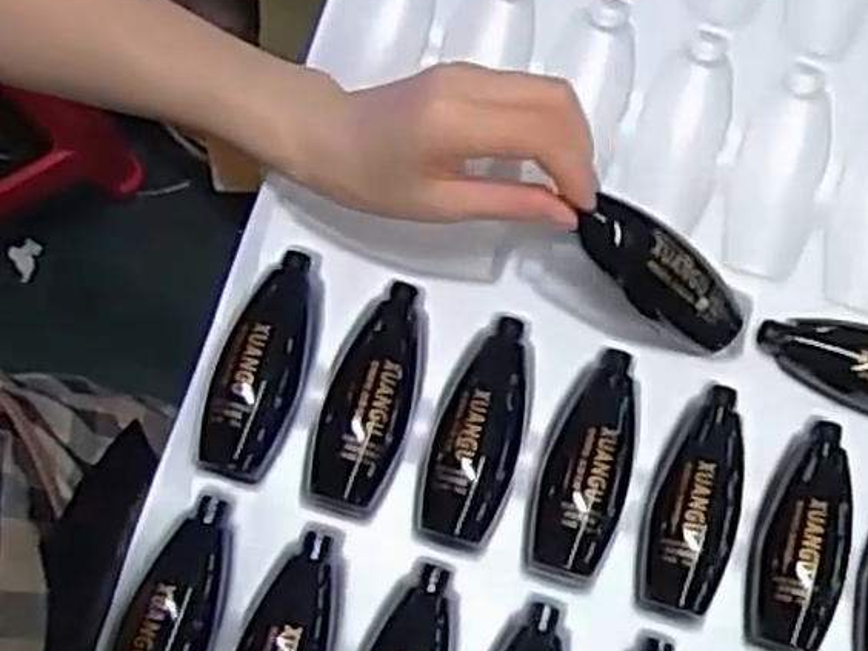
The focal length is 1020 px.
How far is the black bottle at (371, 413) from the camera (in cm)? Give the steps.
Endpoints: (407, 282), (332, 509)
Actual size ≈ 10.2 cm
Size in pixels = sqrt((407 - 332)^2 + (509 - 282)^2) = 239 px
Distance from the camera = focal length * actual size / size in pixels = 1020 * 10.2 / 239 = 43.5 cm
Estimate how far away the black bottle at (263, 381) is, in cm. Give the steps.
Endpoints: (306, 253), (219, 475)
Actual size ≈ 10.2 cm
Size in pixels = sqrt((306 - 219)^2 + (475 - 253)^2) = 238 px
Distance from the camera = focal length * actual size / size in pixels = 1020 * 10.2 / 238 = 43.7 cm
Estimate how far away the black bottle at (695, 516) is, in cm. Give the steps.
Endpoints: (725, 385), (669, 615)
Actual size ≈ 10.2 cm
Size in pixels = sqrt((725 - 669)^2 + (615 - 385)^2) = 237 px
Distance from the camera = focal length * actual size / size in pixels = 1020 * 10.2 / 237 = 43.9 cm
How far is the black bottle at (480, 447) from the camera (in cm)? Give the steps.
Endpoints: (515, 317), (446, 545)
Actual size ≈ 10.3 cm
Size in pixels = sqrt((515 - 446)^2 + (545 - 317)^2) = 238 px
Distance from the camera = focal length * actual size / size in pixels = 1020 * 10.3 / 238 = 44.1 cm
